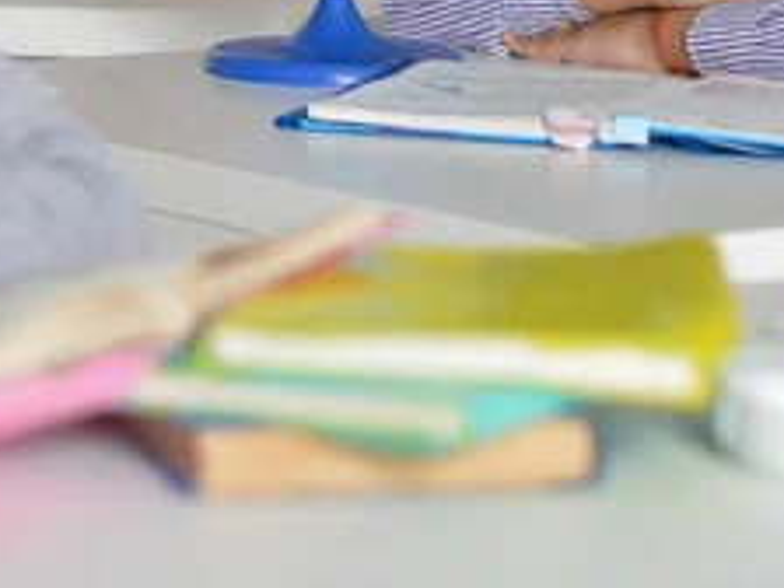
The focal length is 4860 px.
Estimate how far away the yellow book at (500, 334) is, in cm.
186.0
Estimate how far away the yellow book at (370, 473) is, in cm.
186.2
